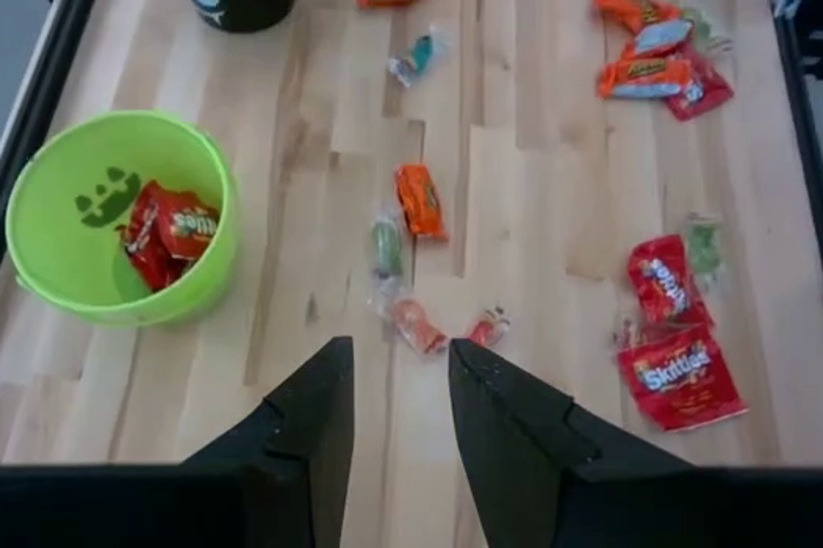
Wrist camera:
Question: Does the red candy packet at 675,370 lie on the left-hand or right-hand side of the gripper?
Answer: Right

Question: I'd like to know the vertical offset, gripper frame, from my fingers' line to the red candy packet at 675,370.
Answer: Down by 0.157 metres

Question: what's the forward distance to the red candy packet at 675,370 from the fingertips along the gripper's pointing direction
Answer: 0.257 metres

